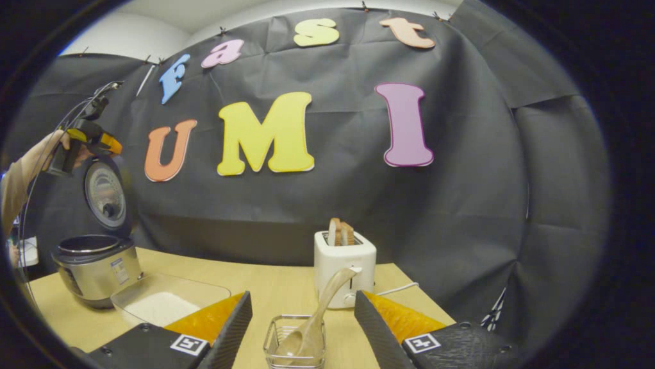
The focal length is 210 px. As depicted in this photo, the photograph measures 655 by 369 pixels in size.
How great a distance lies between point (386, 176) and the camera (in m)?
0.604

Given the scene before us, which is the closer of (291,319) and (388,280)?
(291,319)

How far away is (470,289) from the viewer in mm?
493

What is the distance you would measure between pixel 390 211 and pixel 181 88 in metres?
1.098

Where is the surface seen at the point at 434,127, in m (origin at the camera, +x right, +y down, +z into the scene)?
(0.338, -0.215, 0.582)

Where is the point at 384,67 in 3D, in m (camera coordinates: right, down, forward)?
(0.213, -0.478, 0.621)

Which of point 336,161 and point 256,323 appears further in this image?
point 336,161

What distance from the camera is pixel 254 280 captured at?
0.531 metres

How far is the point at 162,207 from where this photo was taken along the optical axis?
684 mm

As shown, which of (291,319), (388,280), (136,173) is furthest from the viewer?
(136,173)

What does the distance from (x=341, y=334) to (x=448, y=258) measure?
46.1 cm

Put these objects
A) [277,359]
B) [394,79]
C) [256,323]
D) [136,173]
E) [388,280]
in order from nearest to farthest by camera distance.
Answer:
[277,359] → [256,323] → [388,280] → [394,79] → [136,173]

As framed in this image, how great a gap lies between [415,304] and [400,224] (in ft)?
0.951

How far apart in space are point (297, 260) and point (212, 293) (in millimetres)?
316

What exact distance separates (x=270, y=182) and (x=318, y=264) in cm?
33.6

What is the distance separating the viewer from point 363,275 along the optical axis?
39.1cm

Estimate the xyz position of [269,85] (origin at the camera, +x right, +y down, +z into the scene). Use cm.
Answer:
(-19.5, -42.7, 68.6)

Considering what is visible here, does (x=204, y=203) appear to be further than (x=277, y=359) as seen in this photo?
Yes

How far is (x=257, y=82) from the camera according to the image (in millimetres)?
694

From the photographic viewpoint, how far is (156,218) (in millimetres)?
686

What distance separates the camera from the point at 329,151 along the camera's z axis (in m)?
0.629

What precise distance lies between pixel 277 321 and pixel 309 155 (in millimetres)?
514

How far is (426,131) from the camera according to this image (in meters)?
0.581
